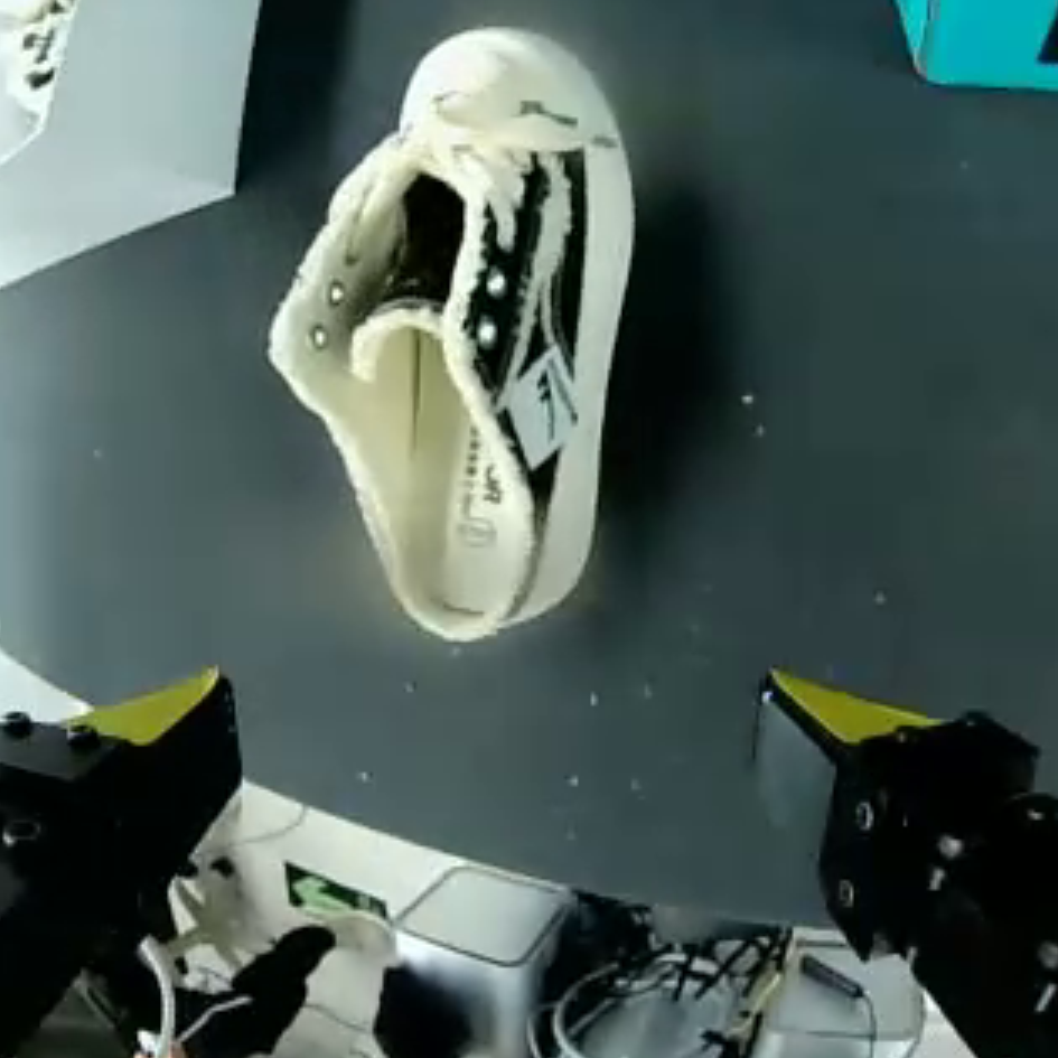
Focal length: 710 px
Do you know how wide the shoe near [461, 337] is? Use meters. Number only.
0.128
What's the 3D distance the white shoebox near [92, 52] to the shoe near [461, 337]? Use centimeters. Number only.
28.4
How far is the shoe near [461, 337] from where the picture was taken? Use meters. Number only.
0.211
